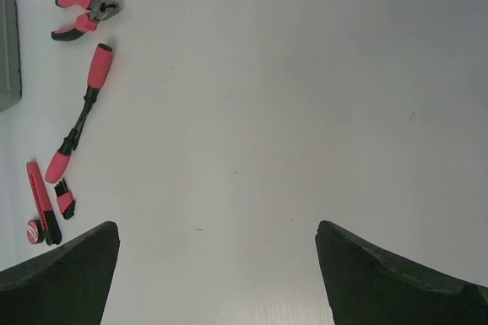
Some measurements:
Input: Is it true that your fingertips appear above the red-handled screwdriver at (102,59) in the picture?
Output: No
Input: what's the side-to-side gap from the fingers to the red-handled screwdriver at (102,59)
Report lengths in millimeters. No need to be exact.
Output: Left: 146 millimetres
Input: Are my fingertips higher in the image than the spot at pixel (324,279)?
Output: Yes
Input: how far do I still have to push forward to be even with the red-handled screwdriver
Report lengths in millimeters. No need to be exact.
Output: 310 millimetres
